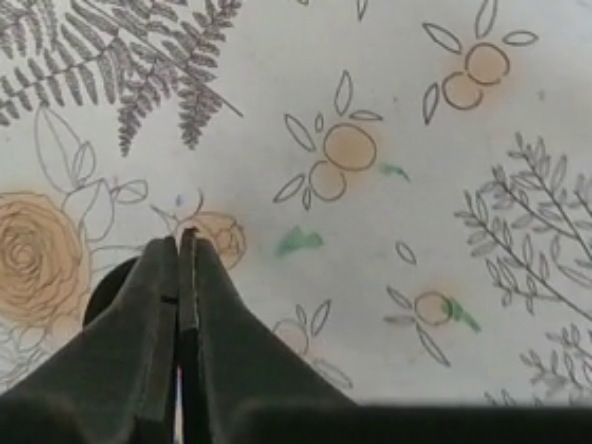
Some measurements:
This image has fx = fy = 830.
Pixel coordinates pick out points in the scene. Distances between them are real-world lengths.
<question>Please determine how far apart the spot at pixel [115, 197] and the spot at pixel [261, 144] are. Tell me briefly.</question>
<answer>Around 4.4 centimetres.</answer>
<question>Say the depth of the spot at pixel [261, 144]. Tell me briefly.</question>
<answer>Maybe 20.9 centimetres.</answer>
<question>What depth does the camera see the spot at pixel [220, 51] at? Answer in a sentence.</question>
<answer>It's about 20.7 centimetres away.</answer>
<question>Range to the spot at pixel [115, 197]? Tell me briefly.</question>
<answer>Estimated at 22.1 centimetres.</answer>
